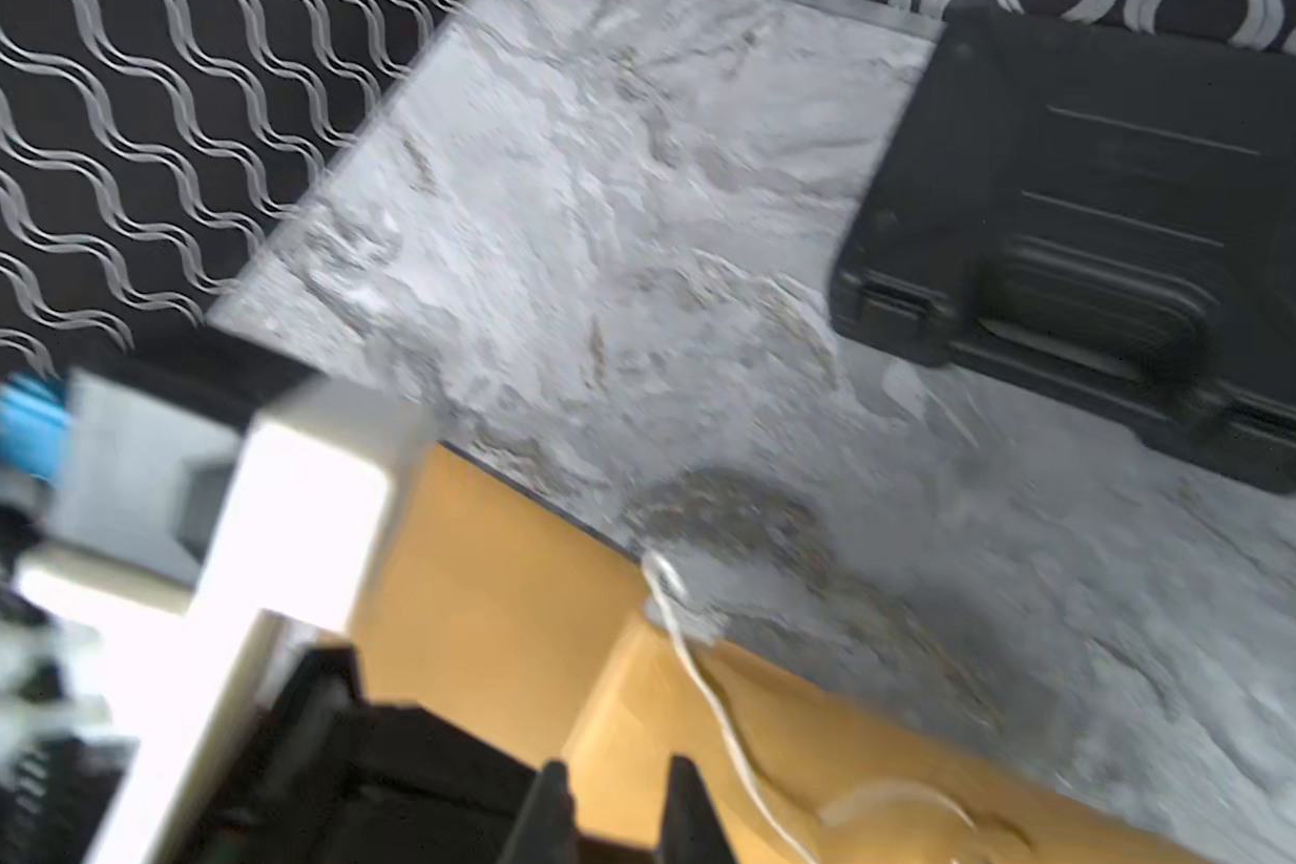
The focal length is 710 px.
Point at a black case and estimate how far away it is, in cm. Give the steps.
Location: (1146, 228)
Endpoints: (1093, 412), (1196, 42)
Apparent size = sqrt((1196 - 1093)**2 + (412 - 42)**2) = 384 px
Real size ~ 19.1 cm
Depth = focal length * real size / apparent size = 710 * 19.1 / 384 = 35.3 cm
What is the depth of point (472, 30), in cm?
61.5
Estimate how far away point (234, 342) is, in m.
0.12
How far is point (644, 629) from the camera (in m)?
0.13
